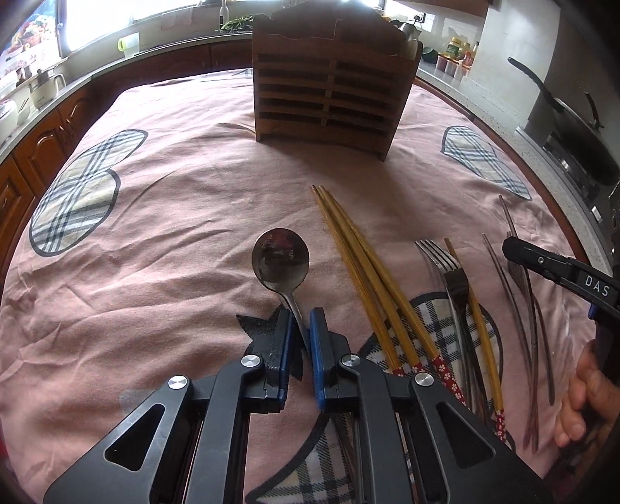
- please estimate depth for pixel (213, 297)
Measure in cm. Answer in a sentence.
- From the viewpoint of this photo, pixel (213, 297) is 12.9 cm away.
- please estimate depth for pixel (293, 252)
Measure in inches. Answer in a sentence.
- Looking through the camera, pixel (293, 252) is about 4.9 in away.
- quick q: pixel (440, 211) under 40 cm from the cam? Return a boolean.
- true
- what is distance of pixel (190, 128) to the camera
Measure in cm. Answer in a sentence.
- From the viewpoint of this photo, pixel (190, 128) is 23.8 cm away.
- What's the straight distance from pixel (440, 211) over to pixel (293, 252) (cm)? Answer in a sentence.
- Going straight from pixel (440, 211) to pixel (293, 252) covers 15.9 cm.
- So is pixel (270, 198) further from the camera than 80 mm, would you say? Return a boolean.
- true
